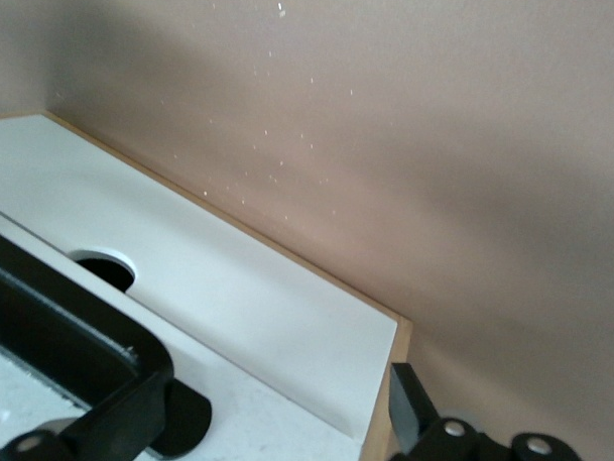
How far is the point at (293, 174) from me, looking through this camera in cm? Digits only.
26.1

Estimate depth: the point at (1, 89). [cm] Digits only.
32.4

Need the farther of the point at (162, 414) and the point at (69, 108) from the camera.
point at (69, 108)

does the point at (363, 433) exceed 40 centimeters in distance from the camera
No

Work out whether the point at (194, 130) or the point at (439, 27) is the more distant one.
point at (194, 130)

